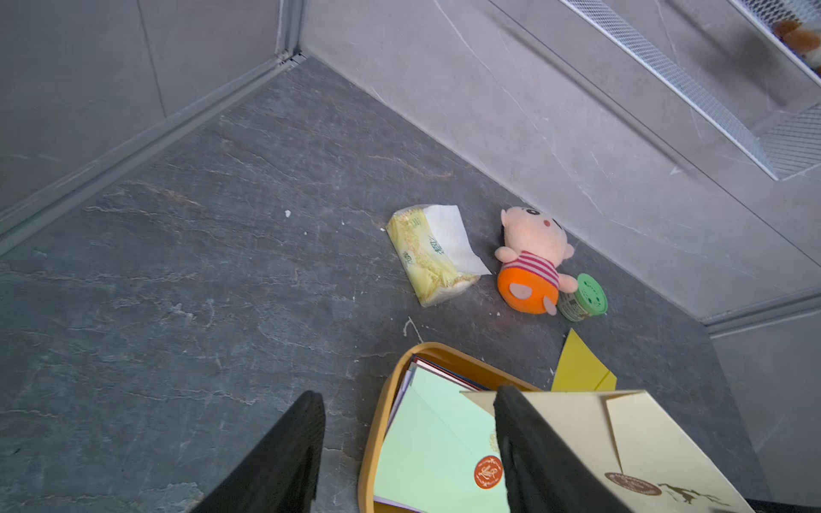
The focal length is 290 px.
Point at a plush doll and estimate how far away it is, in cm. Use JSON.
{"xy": [537, 248], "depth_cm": 44.7}
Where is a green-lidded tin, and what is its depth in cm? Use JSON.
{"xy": [580, 305], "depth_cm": 47.9}
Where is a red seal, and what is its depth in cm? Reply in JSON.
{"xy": [488, 471], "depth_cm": 27.8}
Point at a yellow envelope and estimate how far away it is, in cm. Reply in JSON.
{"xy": [583, 375], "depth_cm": 45.5}
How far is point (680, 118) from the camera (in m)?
0.49
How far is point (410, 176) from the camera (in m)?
0.51
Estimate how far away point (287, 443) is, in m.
0.07
